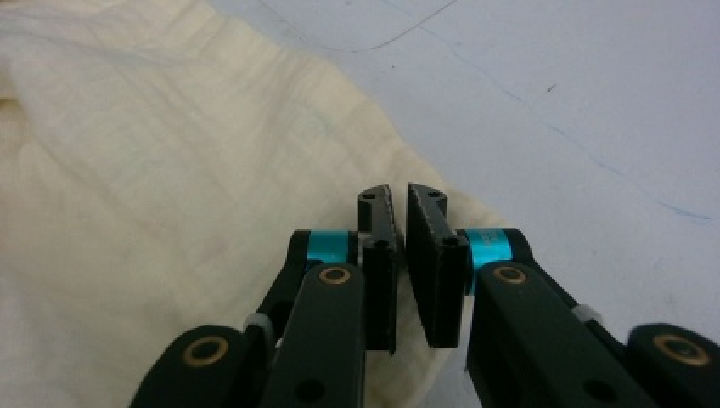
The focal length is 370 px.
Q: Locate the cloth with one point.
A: column 170, row 170
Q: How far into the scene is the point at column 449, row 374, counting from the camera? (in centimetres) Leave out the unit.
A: 8.3
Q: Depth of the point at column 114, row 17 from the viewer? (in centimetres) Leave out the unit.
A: 15.3
